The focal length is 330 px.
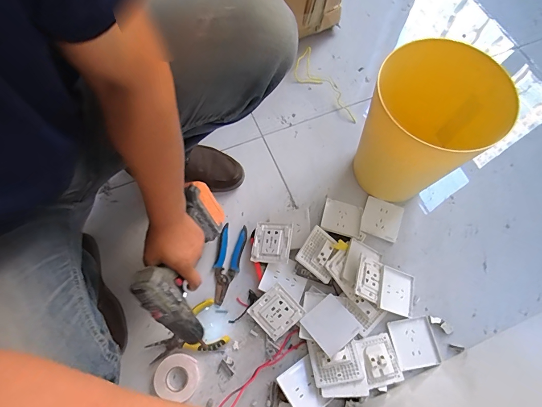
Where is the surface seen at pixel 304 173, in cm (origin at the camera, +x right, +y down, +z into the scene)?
(8.1, -7.2, 79.0)

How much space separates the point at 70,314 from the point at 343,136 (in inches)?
26.89

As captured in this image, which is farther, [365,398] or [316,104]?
[316,104]

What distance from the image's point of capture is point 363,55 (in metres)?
1.023

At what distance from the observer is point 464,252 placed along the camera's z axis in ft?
2.382

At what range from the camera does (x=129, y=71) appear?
1.022ft

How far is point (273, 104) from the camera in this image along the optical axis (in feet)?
2.791

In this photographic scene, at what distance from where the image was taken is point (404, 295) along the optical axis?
675 millimetres

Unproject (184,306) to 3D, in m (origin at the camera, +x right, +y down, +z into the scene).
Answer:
(-0.139, 0.167, 0.530)

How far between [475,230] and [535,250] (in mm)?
136

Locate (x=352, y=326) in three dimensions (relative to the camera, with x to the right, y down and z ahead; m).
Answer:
(0.152, 0.229, 0.611)

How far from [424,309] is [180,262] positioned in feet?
1.640

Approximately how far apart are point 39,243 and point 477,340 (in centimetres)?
77.0

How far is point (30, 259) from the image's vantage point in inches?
14.61

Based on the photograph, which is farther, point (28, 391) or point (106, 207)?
point (106, 207)

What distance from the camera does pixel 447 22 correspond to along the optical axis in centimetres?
95.0

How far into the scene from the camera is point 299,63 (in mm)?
879

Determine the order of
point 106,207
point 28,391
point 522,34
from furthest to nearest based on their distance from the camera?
point 522,34 > point 106,207 > point 28,391

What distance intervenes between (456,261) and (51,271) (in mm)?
742

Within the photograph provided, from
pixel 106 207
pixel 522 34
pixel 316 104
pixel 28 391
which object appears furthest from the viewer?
pixel 522 34

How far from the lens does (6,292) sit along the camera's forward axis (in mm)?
331

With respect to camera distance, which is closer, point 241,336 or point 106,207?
point 241,336

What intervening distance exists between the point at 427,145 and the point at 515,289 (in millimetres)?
432
